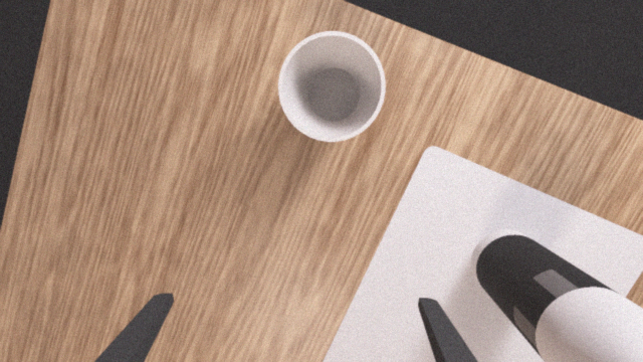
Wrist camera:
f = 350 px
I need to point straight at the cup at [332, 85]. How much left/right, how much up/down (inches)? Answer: 0.8 to the right / 1.5 up
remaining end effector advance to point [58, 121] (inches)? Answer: 10.5
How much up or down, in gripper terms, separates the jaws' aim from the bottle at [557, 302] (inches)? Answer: 3.3 down
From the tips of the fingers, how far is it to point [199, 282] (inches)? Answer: 12.0
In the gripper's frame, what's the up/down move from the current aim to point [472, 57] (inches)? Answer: 2.5 up
